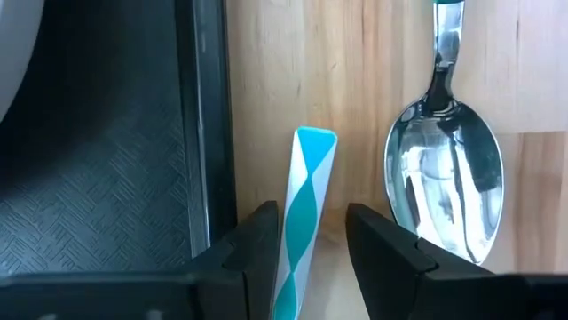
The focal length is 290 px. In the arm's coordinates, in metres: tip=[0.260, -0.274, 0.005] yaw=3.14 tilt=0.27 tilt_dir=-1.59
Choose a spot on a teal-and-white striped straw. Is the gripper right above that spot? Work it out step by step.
Teal-and-white striped straw: at (305, 213)
Spot straight below the gripper: (313, 213)
Offset right in the picture ≈ -0.003 m
Offset up in the picture ≈ 0.002 m
Picture right, in the arm's axes = (cos(yaw), sin(yaw)) = (cos(3.14), sin(3.14)) = (-1.000, 0.002)
Picture up, in the arm's axes = (-sin(yaw), cos(yaw)) = (-0.002, -1.000)
Move = offset right · picture right + offset up · picture up = -0.003 · (-1.000, 0.002) + 0.002 · (-0.002, -1.000) = (0.003, -0.002) m
New position = tip + move = (0.260, -0.274) + (0.003, -0.002) = (0.263, -0.276) m
Length of the move = √(0.003² + (-0.002)²) = 0.004 m
Lined up (within 0.02 m)? 0.004 < 0.02, so yes
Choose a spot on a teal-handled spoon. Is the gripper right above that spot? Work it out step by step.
Teal-handled spoon: at (445, 186)
Spot straight below the gripper: (313, 213)
Offset right in the picture ≈ 0.044 m
Offset up in the picture ≈ 0.012 m
Picture right, in the arm's axes = (cos(yaw), sin(yaw)) = (cos(3.14), sin(3.14)) = (-1.000, 0.002)
Picture up, in the arm's axes = (-sin(yaw), cos(yaw)) = (-0.002, -1.000)
Move = offset right · picture right + offset up · picture up = 0.044 · (-1.000, 0.002) + 0.012 · (-0.002, -1.000) = (-0.044, -0.012) m
New position = tip + move = (0.260, -0.274) + (-0.044, -0.012) = (0.216, -0.286) m
Length of the move = √((-0.044)² + (-0.012)²) = 0.046 m
Lined up (within 0.02 m)? 0.046 ≥ 0.02, so no
